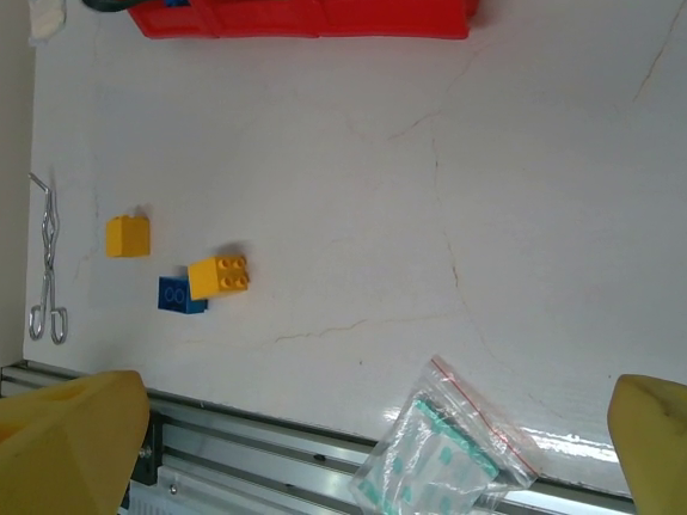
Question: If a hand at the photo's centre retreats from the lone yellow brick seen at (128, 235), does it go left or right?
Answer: right

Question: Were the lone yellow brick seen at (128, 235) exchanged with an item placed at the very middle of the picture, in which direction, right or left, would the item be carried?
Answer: left

